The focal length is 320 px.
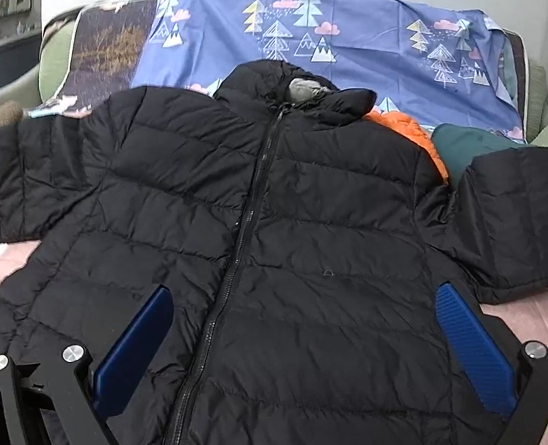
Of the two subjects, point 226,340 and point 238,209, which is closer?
point 226,340

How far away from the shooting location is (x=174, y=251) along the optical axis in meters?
0.32

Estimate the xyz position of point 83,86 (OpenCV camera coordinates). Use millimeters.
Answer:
(-825, -548, 1084)

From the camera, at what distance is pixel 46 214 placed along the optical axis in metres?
0.35

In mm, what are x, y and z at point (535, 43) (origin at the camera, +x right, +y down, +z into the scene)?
(1194, -811, 907)

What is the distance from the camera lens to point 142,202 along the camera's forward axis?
0.34 m

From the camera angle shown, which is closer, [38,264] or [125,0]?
[38,264]

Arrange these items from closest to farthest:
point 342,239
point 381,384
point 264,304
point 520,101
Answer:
point 381,384 → point 264,304 → point 342,239 → point 520,101

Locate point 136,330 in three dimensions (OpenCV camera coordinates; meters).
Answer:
(-0.043, 0.034, 0.089)

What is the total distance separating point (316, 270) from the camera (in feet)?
0.98

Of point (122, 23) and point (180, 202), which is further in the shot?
point (122, 23)

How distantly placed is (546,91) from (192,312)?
1550 millimetres

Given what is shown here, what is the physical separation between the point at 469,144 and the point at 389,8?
0.81 m

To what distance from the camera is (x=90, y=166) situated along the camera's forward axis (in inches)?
14.11

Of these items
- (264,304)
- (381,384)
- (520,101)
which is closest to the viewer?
(381,384)

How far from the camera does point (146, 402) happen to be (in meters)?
0.19

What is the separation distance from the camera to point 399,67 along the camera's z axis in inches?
36.73

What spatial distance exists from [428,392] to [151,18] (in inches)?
55.12

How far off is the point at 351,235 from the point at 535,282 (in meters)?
0.21

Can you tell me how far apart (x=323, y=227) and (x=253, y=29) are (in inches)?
37.17

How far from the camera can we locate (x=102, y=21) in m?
1.05

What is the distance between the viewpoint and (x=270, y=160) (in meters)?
0.37

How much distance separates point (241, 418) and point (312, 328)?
0.297 ft
